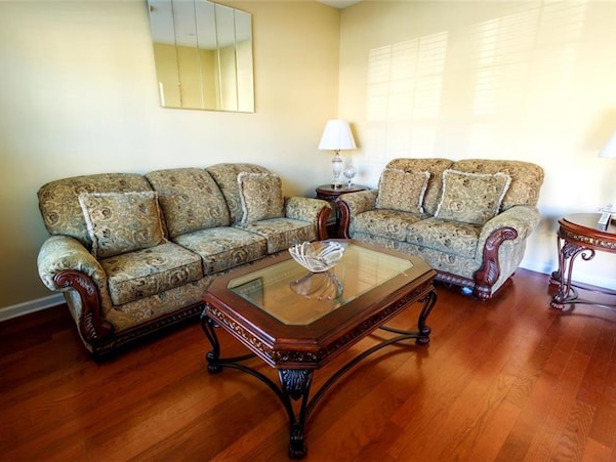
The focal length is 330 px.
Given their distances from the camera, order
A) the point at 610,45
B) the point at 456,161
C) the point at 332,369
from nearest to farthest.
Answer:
1. the point at 332,369
2. the point at 610,45
3. the point at 456,161

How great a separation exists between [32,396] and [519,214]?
309 cm

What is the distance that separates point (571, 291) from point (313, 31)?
3516mm

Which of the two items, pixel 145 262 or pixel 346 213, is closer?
pixel 145 262

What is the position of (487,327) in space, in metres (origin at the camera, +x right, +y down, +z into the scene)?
(1.15, 0.62, 2.11)

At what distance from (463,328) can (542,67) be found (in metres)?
2.26

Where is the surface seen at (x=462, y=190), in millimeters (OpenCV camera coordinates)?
(1327, -352, 2814)

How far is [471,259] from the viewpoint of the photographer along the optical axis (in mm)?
2436

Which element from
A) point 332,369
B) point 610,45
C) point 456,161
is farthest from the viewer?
point 456,161

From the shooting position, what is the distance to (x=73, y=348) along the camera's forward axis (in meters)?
1.91

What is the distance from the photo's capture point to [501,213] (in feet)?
8.42

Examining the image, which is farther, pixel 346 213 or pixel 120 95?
pixel 346 213

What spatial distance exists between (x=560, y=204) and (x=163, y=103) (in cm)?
342

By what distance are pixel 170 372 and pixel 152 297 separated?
1.47ft

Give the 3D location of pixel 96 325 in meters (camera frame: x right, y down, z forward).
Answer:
(-1.11, 0.50, 1.72)

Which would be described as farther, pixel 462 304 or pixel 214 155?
pixel 214 155

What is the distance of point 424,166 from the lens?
3.23 meters

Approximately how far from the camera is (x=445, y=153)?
336cm

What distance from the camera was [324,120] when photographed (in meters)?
4.02

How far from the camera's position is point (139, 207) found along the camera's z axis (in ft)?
7.16

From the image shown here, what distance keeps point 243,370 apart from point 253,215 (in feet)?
4.80

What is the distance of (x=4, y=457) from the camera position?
126 centimetres

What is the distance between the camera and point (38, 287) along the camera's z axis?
234cm
